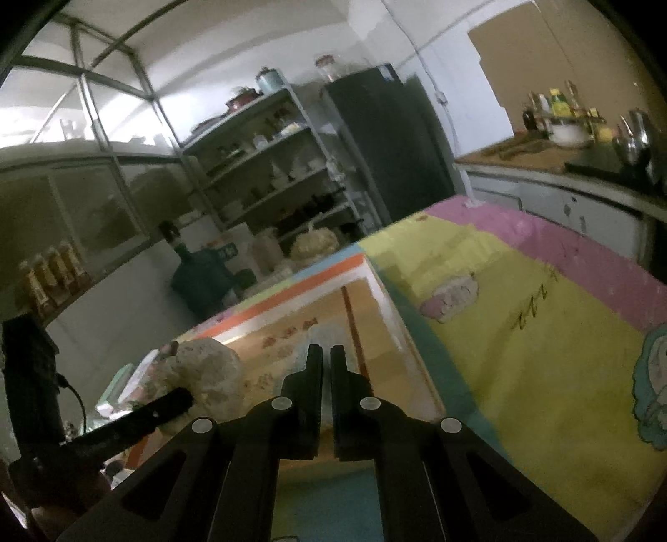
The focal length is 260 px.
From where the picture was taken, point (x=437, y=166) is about 1.73 metres away.
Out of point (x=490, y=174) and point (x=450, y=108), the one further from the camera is point (x=450, y=108).
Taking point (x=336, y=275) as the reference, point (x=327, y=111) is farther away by 1.44 metres.
